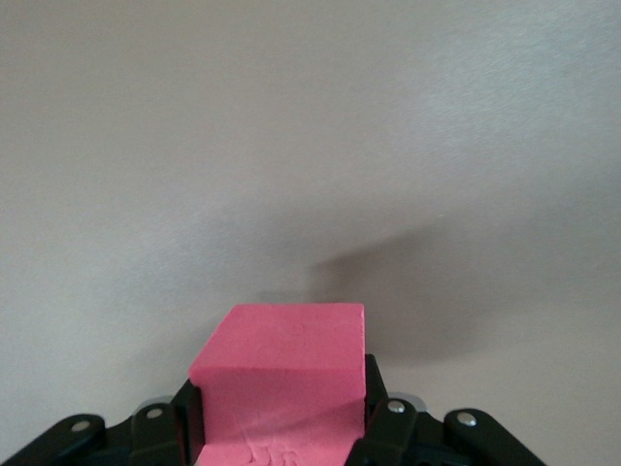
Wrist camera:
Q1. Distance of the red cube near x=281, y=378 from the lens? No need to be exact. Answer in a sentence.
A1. The red cube near x=281, y=378 lies at roughly 0.12 m from the camera.

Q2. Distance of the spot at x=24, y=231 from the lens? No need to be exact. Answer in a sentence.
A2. The spot at x=24, y=231 lies at roughly 0.26 m from the camera.

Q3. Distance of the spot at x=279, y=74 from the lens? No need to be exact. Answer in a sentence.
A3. The spot at x=279, y=74 lies at roughly 0.21 m from the camera.

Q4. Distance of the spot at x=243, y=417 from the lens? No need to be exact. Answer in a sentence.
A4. The spot at x=243, y=417 lies at roughly 0.13 m from the camera.

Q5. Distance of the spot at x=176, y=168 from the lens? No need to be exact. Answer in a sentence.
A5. The spot at x=176, y=168 lies at roughly 0.23 m from the camera.

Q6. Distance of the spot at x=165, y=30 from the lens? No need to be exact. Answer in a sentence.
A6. The spot at x=165, y=30 lies at roughly 0.22 m from the camera.

